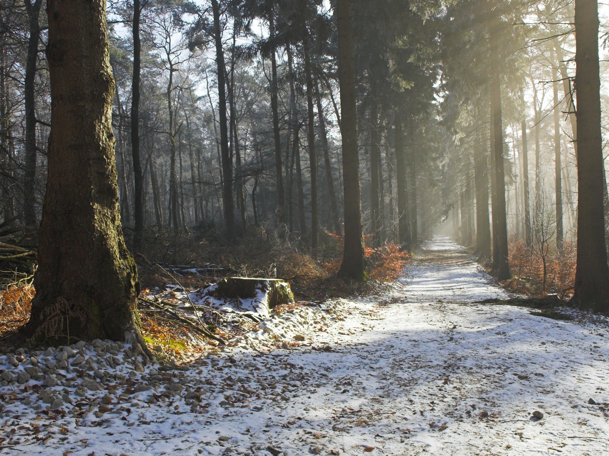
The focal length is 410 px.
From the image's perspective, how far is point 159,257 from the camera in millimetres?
10841

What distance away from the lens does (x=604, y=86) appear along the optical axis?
82.6ft

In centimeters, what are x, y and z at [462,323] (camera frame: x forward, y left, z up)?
(758, -290, -177)

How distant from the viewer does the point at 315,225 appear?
16.9 m

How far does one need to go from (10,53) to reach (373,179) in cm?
1670

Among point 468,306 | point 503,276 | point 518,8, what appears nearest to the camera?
point 468,306

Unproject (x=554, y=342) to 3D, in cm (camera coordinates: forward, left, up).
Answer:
(599, -360, -165)

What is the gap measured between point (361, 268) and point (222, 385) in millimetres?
7839

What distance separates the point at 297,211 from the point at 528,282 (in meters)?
24.3

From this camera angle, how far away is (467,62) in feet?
45.0

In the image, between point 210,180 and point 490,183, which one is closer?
point 490,183

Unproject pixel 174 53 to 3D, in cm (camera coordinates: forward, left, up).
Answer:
(2681, 868, 1166)

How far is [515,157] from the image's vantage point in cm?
4366

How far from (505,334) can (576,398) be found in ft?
8.89

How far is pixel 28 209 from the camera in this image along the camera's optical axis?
8376mm

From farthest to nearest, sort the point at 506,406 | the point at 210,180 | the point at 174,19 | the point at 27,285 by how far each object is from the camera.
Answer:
the point at 210,180 > the point at 174,19 > the point at 27,285 > the point at 506,406

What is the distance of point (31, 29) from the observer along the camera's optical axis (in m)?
11.3

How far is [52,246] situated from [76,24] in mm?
2290

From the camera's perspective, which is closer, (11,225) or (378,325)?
(378,325)

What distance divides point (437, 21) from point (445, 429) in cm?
1269

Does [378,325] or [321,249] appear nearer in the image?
[378,325]

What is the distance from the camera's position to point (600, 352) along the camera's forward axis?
18.2ft

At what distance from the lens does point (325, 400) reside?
13.1 feet
